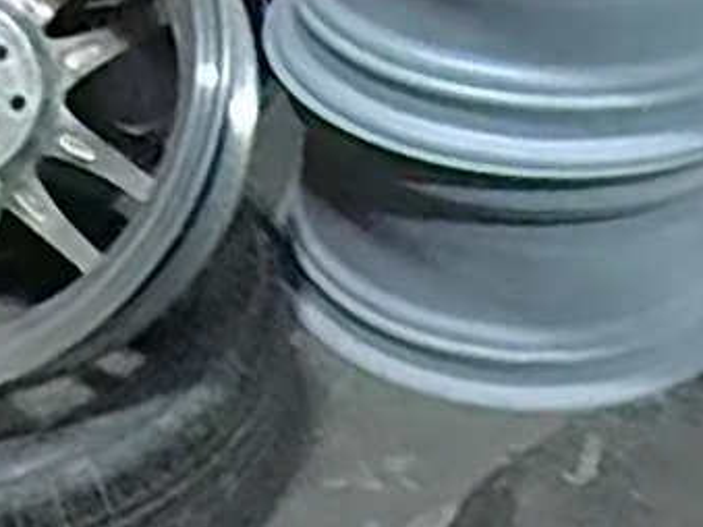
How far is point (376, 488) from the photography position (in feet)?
3.69

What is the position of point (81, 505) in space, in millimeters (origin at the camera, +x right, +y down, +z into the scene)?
(-177, 158, 957)

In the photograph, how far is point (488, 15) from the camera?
113.4cm

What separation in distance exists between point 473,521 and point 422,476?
0.06m

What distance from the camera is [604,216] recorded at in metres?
1.21

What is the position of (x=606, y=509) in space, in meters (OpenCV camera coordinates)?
(0.191, 0.184, 1.100)

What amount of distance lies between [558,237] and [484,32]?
0.19 meters

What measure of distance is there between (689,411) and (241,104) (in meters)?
0.46

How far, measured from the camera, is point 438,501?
1.11 m

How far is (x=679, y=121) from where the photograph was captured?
3.843 ft

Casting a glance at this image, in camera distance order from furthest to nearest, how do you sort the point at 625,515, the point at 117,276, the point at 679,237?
the point at 679,237 > the point at 625,515 > the point at 117,276

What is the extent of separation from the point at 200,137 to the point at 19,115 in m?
0.19

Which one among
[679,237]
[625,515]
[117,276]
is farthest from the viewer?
[679,237]

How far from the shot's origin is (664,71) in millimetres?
1156

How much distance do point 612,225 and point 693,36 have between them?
170 mm

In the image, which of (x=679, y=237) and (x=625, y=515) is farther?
(x=679, y=237)

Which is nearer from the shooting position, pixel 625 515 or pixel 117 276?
pixel 117 276

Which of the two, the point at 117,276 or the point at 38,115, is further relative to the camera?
the point at 38,115

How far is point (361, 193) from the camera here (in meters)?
1.21

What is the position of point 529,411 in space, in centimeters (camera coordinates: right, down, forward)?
(14.7, 12.2, 120.4)

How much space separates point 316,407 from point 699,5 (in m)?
0.45

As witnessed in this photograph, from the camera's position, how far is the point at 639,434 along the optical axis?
118.9cm

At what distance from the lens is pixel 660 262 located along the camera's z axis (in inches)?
47.64
